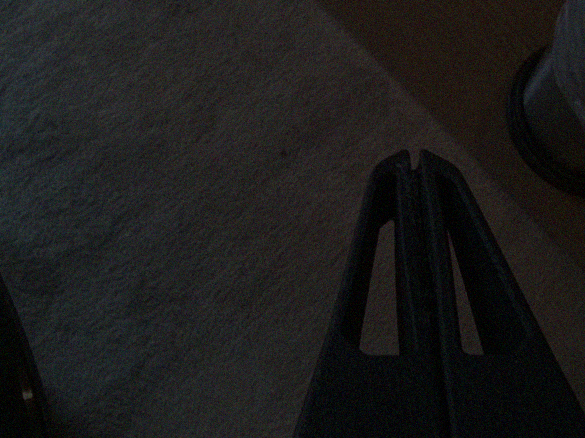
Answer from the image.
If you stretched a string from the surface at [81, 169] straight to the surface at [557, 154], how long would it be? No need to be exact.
62 cm

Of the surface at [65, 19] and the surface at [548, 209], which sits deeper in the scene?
the surface at [65, 19]

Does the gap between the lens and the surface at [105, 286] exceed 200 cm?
no

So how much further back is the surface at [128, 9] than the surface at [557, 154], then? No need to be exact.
15 cm

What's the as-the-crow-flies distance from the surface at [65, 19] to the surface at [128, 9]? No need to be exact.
9 cm

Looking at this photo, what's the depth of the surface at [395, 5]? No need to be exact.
86 cm

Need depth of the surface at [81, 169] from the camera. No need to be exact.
81 cm

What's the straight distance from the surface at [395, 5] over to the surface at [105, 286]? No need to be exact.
56 cm

